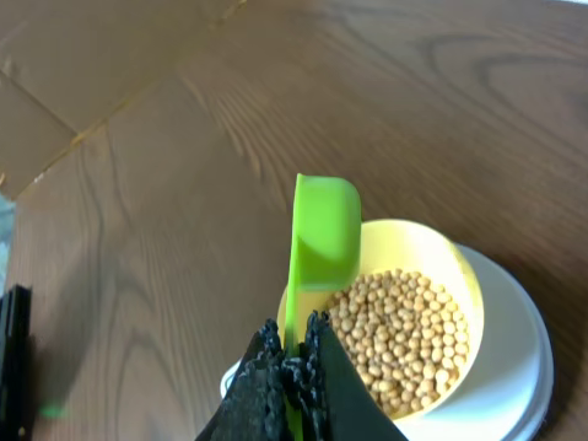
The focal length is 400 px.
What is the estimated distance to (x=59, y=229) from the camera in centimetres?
65.4

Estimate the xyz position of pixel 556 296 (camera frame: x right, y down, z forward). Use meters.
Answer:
(0.169, 0.049, 0.259)

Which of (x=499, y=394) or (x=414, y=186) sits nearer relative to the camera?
(x=499, y=394)

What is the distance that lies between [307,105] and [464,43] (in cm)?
19.0

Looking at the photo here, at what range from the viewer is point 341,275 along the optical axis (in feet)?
0.40

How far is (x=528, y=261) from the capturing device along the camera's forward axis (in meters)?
0.28

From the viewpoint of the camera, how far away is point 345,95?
19.00 inches

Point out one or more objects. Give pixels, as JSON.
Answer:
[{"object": "spoon", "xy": [322, 238]}]

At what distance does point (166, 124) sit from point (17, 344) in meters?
0.40

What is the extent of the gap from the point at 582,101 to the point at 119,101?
802 mm

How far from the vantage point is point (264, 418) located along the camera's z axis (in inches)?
2.42

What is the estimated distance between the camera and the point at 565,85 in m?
0.34

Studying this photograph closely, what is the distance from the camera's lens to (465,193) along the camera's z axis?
1.088ft

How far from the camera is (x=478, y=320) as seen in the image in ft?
0.63

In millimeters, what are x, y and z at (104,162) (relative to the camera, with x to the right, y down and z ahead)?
(-344, -105, 713)

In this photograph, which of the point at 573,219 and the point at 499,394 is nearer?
the point at 499,394

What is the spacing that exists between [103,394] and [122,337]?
6.0 centimetres

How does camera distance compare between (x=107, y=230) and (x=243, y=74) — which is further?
(x=243, y=74)
